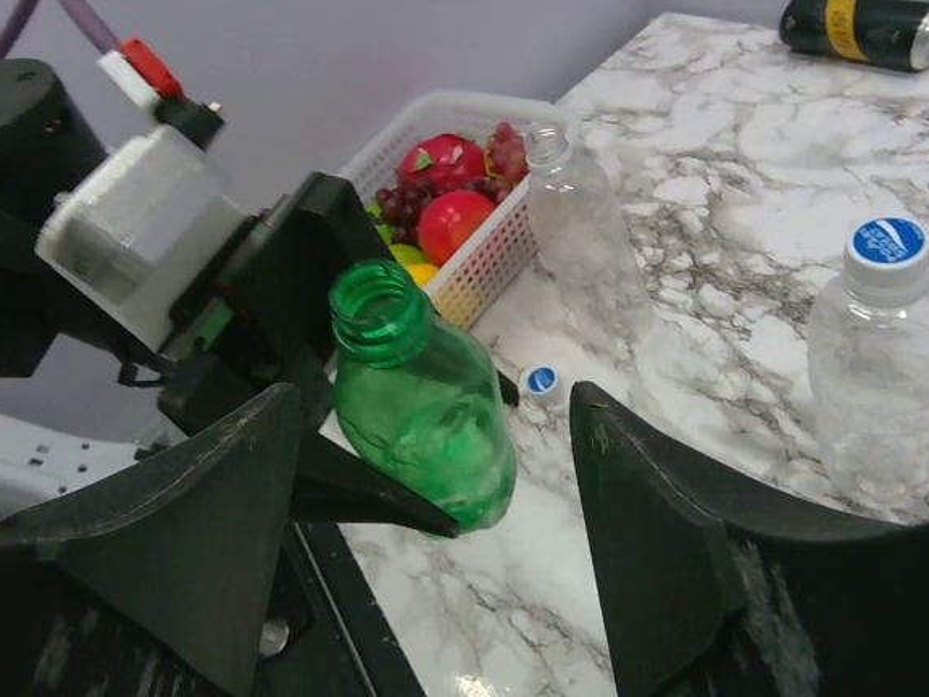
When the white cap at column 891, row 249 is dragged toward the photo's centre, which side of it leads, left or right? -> Left
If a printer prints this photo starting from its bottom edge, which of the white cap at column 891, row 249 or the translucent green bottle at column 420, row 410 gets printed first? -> The translucent green bottle
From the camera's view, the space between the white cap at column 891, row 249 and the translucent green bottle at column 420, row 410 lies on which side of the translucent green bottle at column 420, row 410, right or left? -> Right
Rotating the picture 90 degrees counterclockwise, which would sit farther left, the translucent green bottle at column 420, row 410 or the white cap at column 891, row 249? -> The white cap
